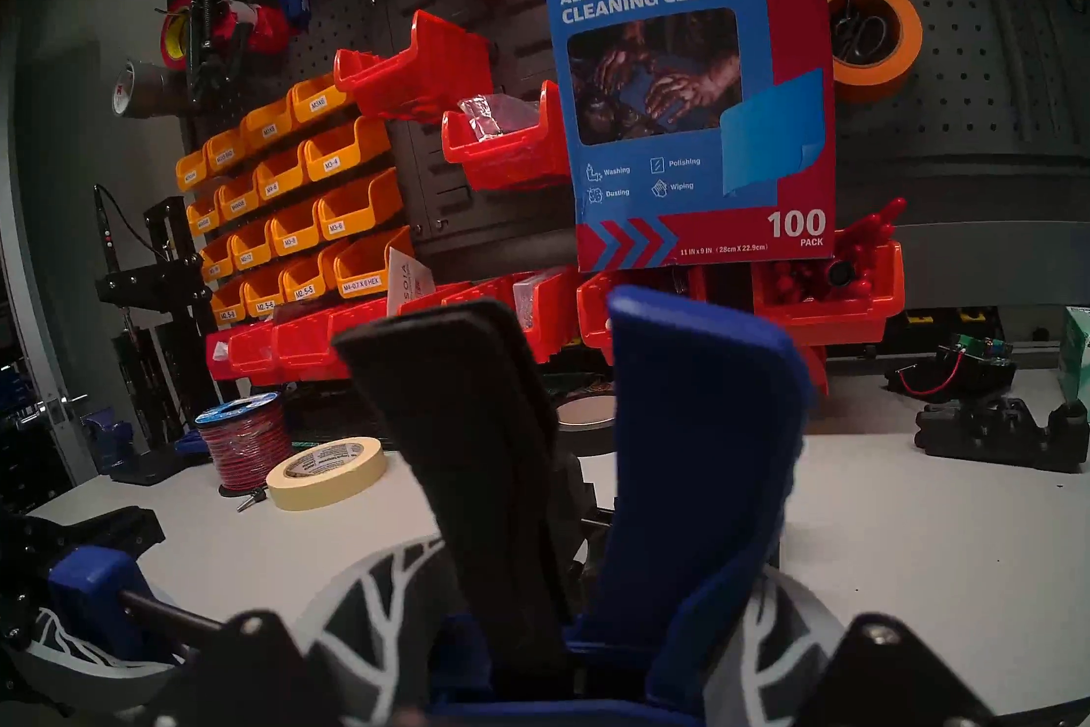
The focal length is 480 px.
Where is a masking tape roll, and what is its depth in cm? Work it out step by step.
Pixel: (309, 490)
Edge pixels: (268, 495), (383, 452)
Size in pixels = sqrt((383 - 268)**2 + (495 - 452)**2) = 123 px
Physical size ~ 11.3 cm
Depth = focal length * physical size / size in pixels = 480 * 11.3 / 123 = 44.1 cm
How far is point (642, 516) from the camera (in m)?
0.076
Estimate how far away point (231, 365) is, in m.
0.593
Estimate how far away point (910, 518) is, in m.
0.267
